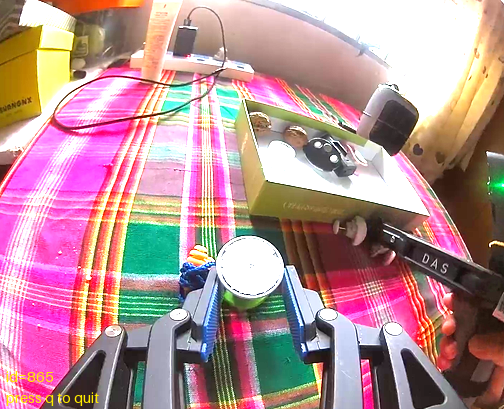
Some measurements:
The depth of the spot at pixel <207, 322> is 2.9 inches.
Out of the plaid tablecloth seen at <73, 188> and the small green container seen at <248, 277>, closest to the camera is the small green container.
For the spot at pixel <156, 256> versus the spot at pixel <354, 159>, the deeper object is the spot at pixel <354, 159>.
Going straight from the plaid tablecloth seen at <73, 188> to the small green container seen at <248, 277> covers 5.9 inches.
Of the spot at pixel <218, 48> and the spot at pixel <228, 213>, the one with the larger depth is the spot at pixel <218, 48>.
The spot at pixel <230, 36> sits 18.4 inches from the camera.
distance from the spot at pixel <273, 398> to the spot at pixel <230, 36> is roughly 27.0 inches
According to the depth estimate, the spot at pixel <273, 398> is 3.4 inches from the camera.
